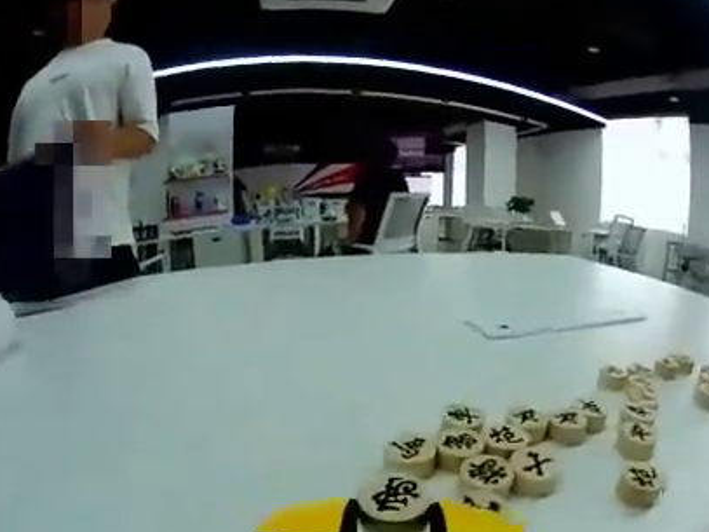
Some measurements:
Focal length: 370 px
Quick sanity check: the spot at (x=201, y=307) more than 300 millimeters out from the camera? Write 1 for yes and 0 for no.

1

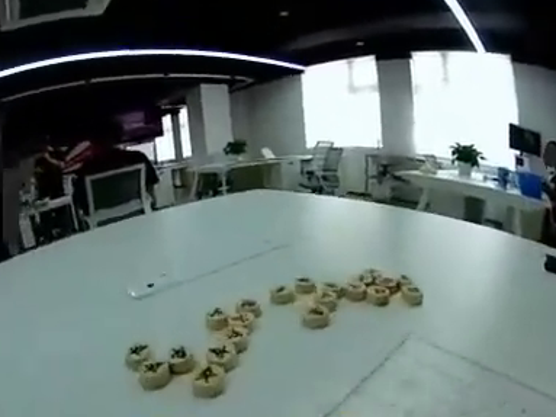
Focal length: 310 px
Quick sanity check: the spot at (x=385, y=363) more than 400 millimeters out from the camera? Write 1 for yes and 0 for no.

0

